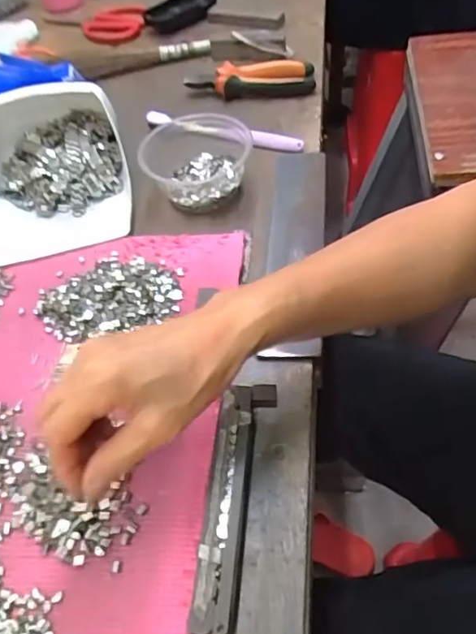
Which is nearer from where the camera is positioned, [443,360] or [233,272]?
[233,272]

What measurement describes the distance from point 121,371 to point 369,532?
0.877 metres

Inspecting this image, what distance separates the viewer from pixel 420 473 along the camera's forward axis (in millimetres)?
561

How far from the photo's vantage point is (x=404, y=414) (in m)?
0.566

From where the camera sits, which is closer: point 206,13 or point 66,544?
point 66,544

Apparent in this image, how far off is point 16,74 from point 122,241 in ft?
0.912

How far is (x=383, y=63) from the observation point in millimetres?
1214

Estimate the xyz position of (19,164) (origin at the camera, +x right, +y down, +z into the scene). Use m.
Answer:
(-0.225, -0.158, 0.561)

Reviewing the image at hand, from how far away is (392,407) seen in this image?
1.858ft

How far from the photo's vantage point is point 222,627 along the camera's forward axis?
0.290 m

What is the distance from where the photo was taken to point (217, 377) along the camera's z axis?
298 millimetres

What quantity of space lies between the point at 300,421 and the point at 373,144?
1151 mm

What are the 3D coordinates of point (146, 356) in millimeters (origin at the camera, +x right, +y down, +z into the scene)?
(-48, 21, 285)

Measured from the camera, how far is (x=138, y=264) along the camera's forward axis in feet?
1.559

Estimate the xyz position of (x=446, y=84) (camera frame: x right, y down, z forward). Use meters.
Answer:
(0.261, -0.291, 0.680)

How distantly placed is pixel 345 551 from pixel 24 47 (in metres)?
0.955

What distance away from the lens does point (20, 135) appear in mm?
574

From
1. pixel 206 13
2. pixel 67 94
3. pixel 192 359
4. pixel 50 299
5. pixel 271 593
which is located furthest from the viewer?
pixel 206 13

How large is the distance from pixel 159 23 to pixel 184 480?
2.241ft

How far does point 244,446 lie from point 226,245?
7.74 inches

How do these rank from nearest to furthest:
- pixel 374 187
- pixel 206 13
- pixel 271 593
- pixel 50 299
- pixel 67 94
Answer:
pixel 271 593 → pixel 50 299 → pixel 67 94 → pixel 206 13 → pixel 374 187

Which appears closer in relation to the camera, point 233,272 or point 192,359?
point 192,359

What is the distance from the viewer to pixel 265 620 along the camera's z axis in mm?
318
